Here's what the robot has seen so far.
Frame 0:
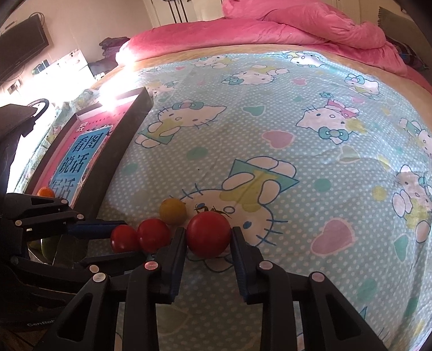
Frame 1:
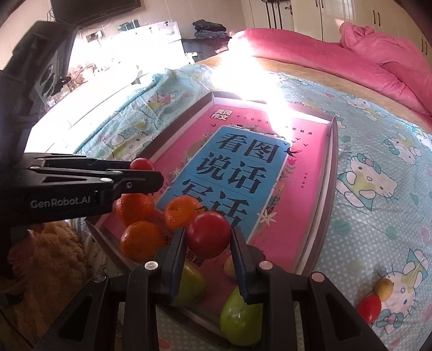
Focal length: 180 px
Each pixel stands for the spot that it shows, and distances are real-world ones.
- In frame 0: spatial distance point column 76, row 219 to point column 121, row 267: 5.9 centimetres.
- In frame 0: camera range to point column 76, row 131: 29.1 centimetres.
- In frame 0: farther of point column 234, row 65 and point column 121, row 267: Point column 234, row 65.
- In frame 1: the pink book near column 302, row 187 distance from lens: 17.4 centimetres.
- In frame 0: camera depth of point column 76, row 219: 11.1 centimetres.
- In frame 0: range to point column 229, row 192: 15.2 centimetres.
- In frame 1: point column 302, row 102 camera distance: 30.1 centimetres.
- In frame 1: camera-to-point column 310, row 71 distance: 45.1 centimetres.
